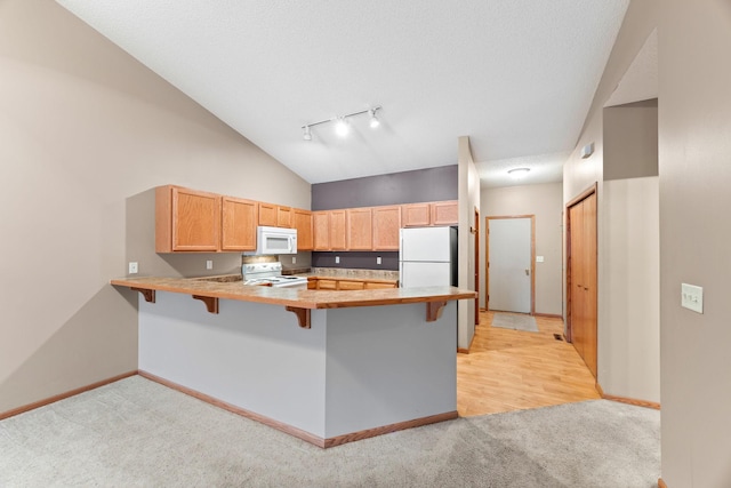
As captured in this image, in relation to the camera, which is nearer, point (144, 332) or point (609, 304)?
point (609, 304)

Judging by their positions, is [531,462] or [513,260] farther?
[513,260]

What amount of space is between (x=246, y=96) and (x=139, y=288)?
8.27 ft

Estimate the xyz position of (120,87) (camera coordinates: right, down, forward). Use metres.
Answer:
(-2.60, -1.66, 3.18)

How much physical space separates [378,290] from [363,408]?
0.83m

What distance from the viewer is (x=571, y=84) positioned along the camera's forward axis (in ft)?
9.78

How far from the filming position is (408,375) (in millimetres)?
2250

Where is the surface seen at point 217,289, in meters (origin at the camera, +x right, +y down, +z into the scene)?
(-1.16, 0.36, 2.35)

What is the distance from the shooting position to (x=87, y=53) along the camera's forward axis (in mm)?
2945

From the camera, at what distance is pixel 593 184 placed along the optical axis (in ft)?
10.2

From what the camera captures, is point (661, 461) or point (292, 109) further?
point (292, 109)

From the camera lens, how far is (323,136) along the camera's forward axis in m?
4.41

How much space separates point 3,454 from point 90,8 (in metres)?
3.70

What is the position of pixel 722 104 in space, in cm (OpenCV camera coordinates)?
(144, -56, 121)

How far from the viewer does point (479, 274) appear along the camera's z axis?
598cm

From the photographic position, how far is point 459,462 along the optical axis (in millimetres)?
1902

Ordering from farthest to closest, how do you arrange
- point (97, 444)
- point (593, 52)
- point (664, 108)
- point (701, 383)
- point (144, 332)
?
point (144, 332)
point (593, 52)
point (97, 444)
point (664, 108)
point (701, 383)

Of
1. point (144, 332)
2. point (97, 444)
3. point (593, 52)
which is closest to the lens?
point (97, 444)

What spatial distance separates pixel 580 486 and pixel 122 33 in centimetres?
526

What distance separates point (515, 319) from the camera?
573 centimetres

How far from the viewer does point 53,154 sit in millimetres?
2734

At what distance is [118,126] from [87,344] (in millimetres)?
2245

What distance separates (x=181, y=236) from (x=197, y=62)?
191cm
